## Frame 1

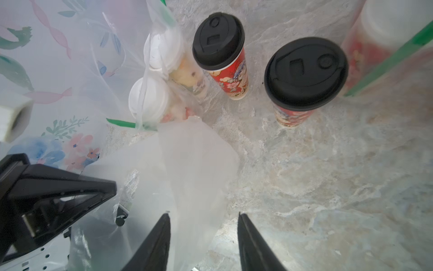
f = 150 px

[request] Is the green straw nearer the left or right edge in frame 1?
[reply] right
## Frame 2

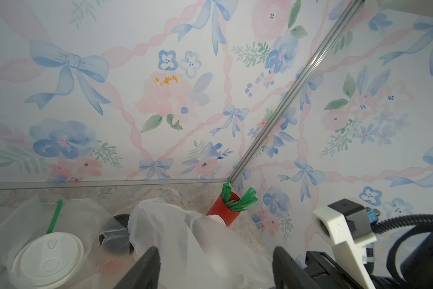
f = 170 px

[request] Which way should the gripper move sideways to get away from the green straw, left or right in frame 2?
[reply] right
